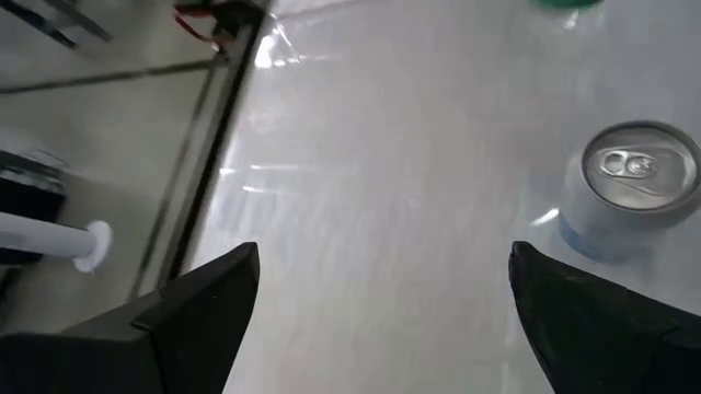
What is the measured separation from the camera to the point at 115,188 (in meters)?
2.368

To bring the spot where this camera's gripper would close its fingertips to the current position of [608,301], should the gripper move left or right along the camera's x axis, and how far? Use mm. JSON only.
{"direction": "right", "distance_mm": 40}

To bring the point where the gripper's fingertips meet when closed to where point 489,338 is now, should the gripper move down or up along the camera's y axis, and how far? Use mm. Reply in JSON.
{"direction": "down", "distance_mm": 103}

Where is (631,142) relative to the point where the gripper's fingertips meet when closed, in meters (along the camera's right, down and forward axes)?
(0.146, -0.051, 0.087)

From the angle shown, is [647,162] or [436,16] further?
[436,16]

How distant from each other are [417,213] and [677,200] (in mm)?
218

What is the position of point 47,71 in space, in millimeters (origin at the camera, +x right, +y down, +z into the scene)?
(-3078, -1294, 3539)

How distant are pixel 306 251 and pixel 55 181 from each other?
3.189 m

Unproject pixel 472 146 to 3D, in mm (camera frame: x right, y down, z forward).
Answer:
(125, -56, 371)

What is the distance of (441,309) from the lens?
334 mm

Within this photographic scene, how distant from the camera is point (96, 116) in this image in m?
2.814

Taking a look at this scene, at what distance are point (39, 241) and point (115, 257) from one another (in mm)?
384

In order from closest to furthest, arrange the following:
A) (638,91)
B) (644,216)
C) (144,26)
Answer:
1. (644,216)
2. (638,91)
3. (144,26)

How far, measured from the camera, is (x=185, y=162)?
211.4 cm

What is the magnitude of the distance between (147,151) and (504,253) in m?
2.543

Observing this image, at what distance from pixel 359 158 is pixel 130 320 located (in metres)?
0.375

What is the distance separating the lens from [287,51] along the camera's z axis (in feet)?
1.793

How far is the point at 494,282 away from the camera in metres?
0.321

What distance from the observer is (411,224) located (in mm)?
373

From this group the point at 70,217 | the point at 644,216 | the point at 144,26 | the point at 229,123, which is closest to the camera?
the point at 644,216

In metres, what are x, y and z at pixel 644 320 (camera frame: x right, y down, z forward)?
(0.052, 0.021, 0.062)

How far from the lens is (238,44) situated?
588mm

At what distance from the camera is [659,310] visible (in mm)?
66

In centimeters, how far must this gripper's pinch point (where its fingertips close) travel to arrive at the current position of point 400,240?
26.7

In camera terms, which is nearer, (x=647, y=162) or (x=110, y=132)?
(x=647, y=162)

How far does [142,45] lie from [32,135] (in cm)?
144.2

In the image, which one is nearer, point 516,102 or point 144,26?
point 516,102
